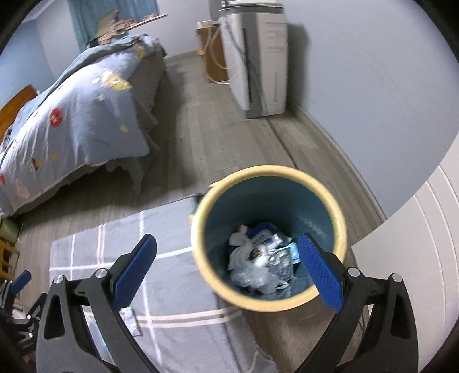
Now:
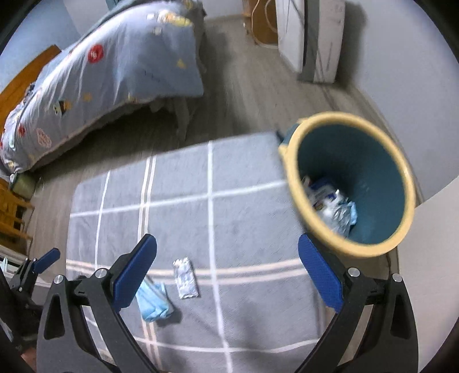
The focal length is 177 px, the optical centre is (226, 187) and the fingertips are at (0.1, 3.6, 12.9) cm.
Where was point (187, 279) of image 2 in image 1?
[131, 322]
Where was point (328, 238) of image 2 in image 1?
[226, 298]
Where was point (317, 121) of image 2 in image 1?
[230, 182]
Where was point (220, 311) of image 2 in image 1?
[157, 347]
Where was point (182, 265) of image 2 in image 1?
[126, 312]
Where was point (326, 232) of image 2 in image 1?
[225, 293]
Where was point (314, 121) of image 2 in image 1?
[226, 182]
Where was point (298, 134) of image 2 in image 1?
[206, 201]
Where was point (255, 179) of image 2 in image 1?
[173, 246]
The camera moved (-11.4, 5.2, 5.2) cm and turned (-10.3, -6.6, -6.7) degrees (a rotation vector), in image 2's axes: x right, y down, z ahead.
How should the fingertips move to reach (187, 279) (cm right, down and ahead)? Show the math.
Same point in image 1: (131, 322)
Lens distortion: too large to triangulate
Depth by eye ≈ 22.4 cm
Right of the camera ≈ -5.7 cm
Down from the camera ≈ 13.1 cm
From the fingertips = (right, down, depth) - fingertips = (-5.7, 13.1, 22.4) - (0.1, 3.6, 12.9) = (-5.8, 9.5, 9.5) cm
If I closed now, would that point be between the fingertips? no
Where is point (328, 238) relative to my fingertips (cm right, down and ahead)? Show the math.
Same point in image 1: (226, 298)
Lens distortion: too large to triangulate
Depth by eye ≈ 18.5 cm
Right of the camera ≈ 12.4 cm
Down from the camera ≈ 6.2 cm
From the fingertips = (right, down, depth) - fingertips = (12.4, 6.2, 18.5) - (0.1, 3.6, 12.9) = (12.3, 2.6, 5.6) cm
If I closed now, would that point be between the fingertips? no
